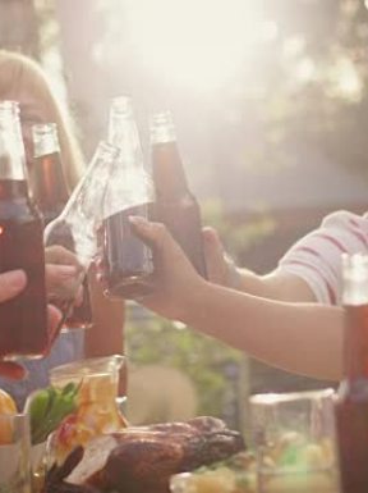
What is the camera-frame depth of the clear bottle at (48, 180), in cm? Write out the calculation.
Opposite edges: (38, 123), (55, 218)
Actual size across the line of sight ≈ 17.4 cm
Size in pixels = √((55 - 38)² + (218 - 123)²) = 97 px
Focal length ≈ 1570 px
Depth = focal length × actual size / size in pixels = 1570 × 17.4 / 97 = 281.6 cm
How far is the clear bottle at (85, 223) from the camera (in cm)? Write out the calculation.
Opposite edges: (103, 140), (74, 328)
Actual size across the line of sight ≈ 31.0 cm
Size in pixels = √((103 - 74)² + (328 - 140)²) = 190 px
Depth = focal length × actual size / size in pixels = 1570 × 31.0 / 190 = 256.2 cm
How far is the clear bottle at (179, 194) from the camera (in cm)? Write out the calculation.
Opposite edges: (154, 114), (205, 277)
Actual size across the line of sight ≈ 31.8 cm
Size in pixels = √((205 - 154)² + (277 - 114)²) = 171 px
Depth = focal length × actual size / size in pixels = 1570 × 31.8 / 171 = 292.0 cm
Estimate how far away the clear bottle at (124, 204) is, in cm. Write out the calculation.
Opposite edges: (122, 97), (129, 298)
Actual size across the line of sight ≈ 32.1 cm
Size in pixels = √((129 - 122)² + (298 - 97)²) = 201 px
Depth = focal length × actual size / size in pixels = 1570 × 32.1 / 201 = 250.7 cm
